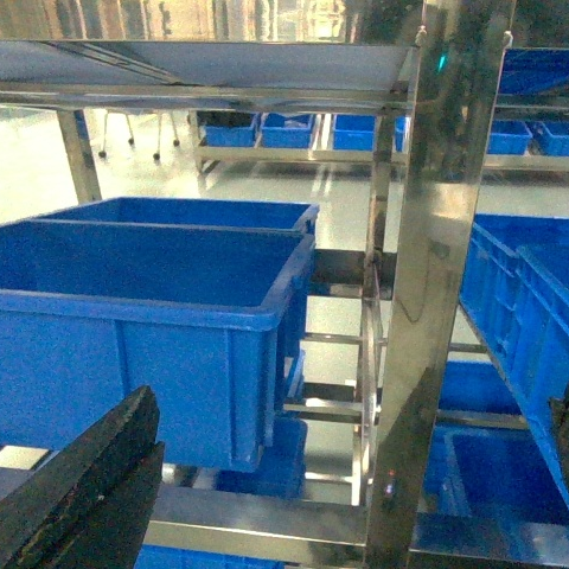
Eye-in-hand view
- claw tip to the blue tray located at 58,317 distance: 0.40 m
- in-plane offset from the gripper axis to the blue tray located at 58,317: left: 0.23 m; down: 0.16 m
